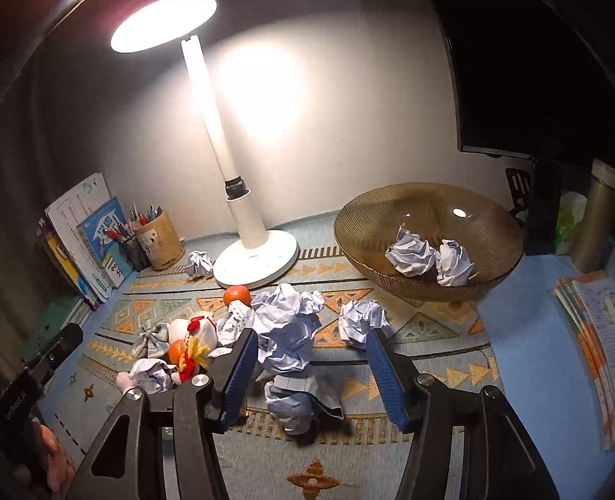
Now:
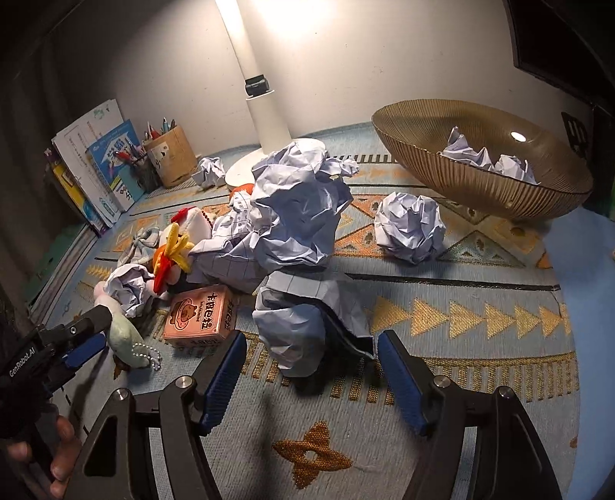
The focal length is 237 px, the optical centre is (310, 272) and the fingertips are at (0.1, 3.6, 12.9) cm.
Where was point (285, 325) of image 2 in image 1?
[288, 406]
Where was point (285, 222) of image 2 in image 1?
[280, 345]
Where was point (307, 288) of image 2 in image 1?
[298, 385]
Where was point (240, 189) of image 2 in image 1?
[234, 297]
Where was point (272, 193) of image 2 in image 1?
[271, 329]
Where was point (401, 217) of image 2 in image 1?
[356, 322]
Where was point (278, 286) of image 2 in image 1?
[281, 385]
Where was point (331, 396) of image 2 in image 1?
[320, 443]
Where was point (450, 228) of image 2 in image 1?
[396, 316]
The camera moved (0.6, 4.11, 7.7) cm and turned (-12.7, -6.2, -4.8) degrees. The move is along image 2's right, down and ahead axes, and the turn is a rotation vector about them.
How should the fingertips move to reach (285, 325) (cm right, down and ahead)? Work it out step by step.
In image 1: (288, 406)
Lens distortion: too large to triangulate
Depth by eye ≈ 10.9 cm
Right of the camera = (x - centre x) * depth / focal length = (285 - 310) * 10.9 / 237 = -1.1 cm
Down from the camera = (y - centre y) * depth / focal length = (325 - 272) * 10.9 / 237 = 2.4 cm
From the fingertips = (right, down, depth) - fingertips = (-1.1, 2.4, 10.9) - (0.1, 3.6, 12.9) = (-1.2, -1.2, -2.0) cm
Between the fingers? maybe
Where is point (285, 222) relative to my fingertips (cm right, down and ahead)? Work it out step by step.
In image 1: (280, 345)
Lens distortion: too large to triangulate
Depth by eye ≈ 11.6 cm
Right of the camera = (x - centre x) * depth / focal length = (285 - 310) * 11.6 / 237 = -1.2 cm
Down from the camera = (y - centre y) * depth / focal length = (222 - 272) * 11.6 / 237 = -2.4 cm
From the fingertips = (right, down, depth) - fingertips = (-1.2, -2.4, 11.6) - (0.1, 3.6, 12.9) = (-1.3, -6.0, -1.3) cm
Between the fingers? no
